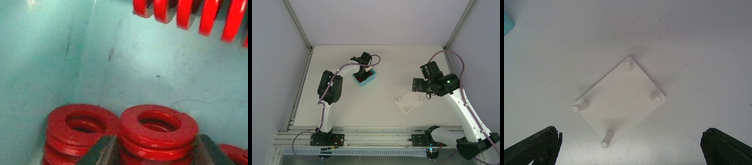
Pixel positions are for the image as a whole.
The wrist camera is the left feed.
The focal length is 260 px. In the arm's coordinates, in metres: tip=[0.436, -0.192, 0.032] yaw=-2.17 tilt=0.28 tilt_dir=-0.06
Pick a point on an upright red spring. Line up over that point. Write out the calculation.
Upright red spring: pixel (157, 139)
Going straight down, the gripper lands at: (153, 152)
Offset right in the image ~ 0.003 m
Offset up in the image ~ 0.012 m
Image right, in the arm's axes = (cos(yaw), sin(yaw)) = (cos(-2.17), sin(-2.17)) = (-0.564, -0.826)
Image up, in the arm's axes = (-sin(yaw), cos(yaw)) = (0.826, -0.564)
Move = offset right * image right + offset up * image up = 0.003 * (-0.564, -0.826) + 0.012 * (0.826, -0.564) = (0.008, -0.009) m
Goal = tip + move = (0.436, -0.192) + (0.008, -0.009) = (0.444, -0.201) m
Length of the move = sqrt(0.008**2 + (-0.009)**2) = 0.012 m
Lined up before moving (within 0.02 m)? 0.012 < 0.02, so yes
